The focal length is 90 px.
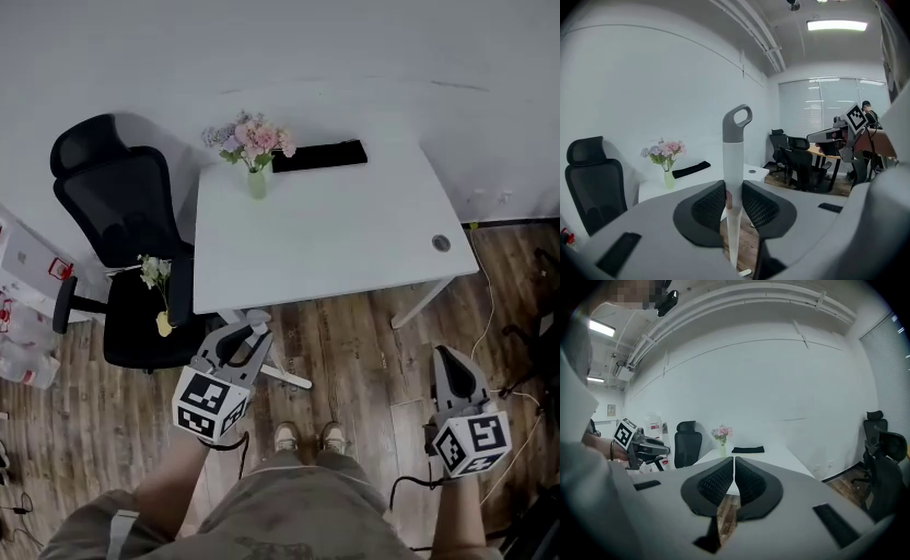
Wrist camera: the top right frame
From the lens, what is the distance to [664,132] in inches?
23.18

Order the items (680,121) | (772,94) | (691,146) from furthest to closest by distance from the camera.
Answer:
(772,94) → (691,146) → (680,121)

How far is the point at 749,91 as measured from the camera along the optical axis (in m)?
1.502

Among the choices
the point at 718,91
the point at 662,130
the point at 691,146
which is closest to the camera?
the point at 662,130

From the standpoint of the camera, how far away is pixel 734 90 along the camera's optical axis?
1186 mm

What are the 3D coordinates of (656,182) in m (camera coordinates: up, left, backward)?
(-0.322, 0.577, -0.495)

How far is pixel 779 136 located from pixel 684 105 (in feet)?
7.141

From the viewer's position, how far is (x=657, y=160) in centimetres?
39.2

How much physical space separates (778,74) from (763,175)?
2.871 meters

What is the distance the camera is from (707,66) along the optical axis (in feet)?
2.634

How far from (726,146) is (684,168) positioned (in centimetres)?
82.6

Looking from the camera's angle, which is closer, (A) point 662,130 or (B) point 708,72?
(A) point 662,130

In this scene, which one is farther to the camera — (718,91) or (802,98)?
(802,98)

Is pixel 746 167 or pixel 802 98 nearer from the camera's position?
pixel 746 167

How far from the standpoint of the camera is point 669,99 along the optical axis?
0.583 meters

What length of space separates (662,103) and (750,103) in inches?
54.09

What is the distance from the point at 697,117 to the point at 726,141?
2.716ft

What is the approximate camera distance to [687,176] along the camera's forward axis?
636 millimetres

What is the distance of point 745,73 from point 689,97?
1.221 m

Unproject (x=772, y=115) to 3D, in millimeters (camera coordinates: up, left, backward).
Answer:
(686, -1064, -2346)

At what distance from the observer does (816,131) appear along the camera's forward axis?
1736mm

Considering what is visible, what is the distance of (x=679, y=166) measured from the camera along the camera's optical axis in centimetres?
69.4

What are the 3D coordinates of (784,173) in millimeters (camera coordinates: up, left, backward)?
(-852, -1218, -1995)
